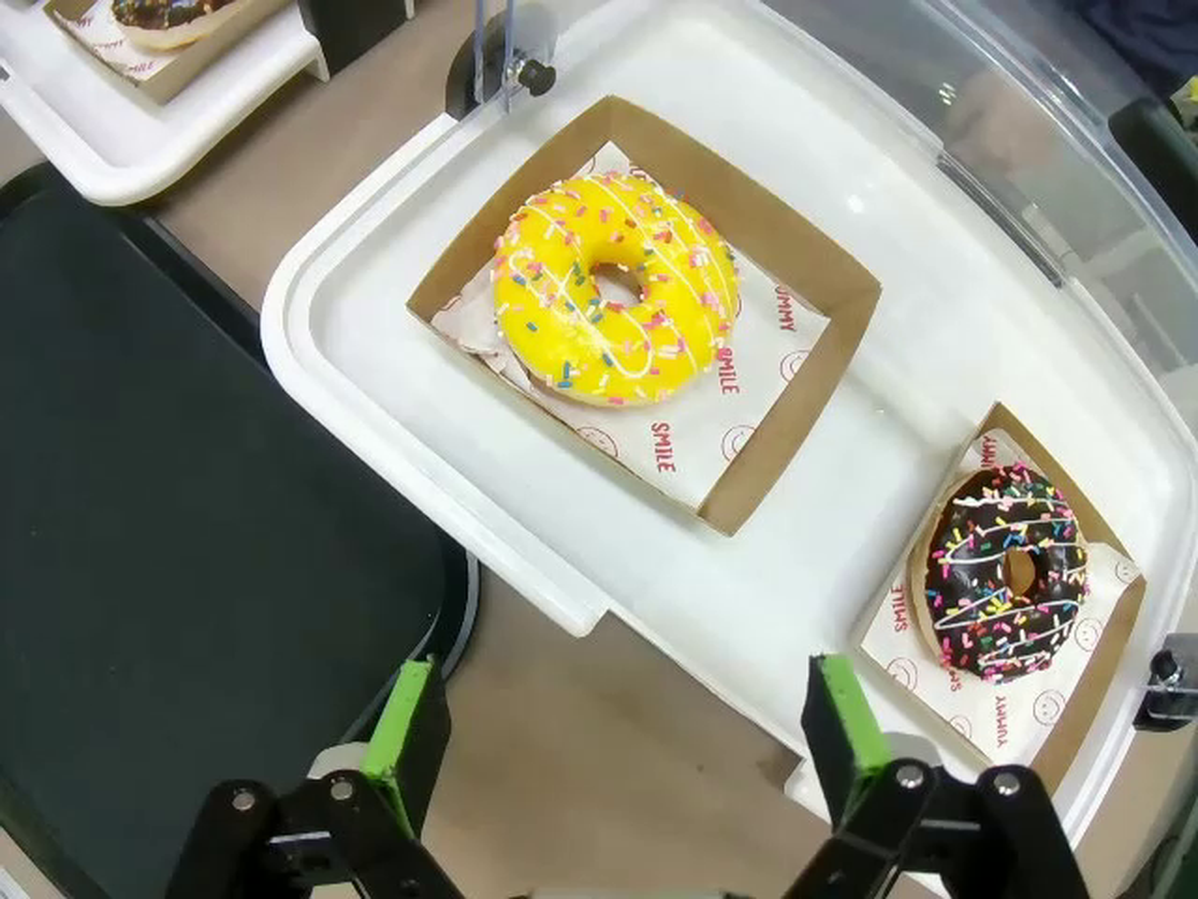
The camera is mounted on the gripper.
To bring the black tray at [218, 585] to the white display tray at [970, 328], should the robot move it toward the left or the right side of the image? right
Which way does the cardboard holder at [805, 261] have to go in the picture to reach the sprinkled chocolate donut at [1000, 570]? Up or down? down
Relative to the sprinkled chocolate donut at [1000, 570], tell me if the yellow sprinkled donut at [605, 354] is right or left in the image. left
